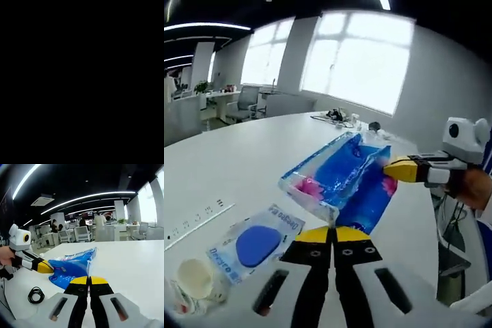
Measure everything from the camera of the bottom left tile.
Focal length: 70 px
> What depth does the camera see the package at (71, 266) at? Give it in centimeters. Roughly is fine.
15
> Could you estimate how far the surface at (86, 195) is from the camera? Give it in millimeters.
3322
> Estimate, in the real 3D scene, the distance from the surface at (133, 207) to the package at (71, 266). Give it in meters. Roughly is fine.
5.75
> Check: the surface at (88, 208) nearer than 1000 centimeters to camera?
Yes.
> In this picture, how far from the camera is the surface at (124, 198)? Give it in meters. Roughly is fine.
3.79
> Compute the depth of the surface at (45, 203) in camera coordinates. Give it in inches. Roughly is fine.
113
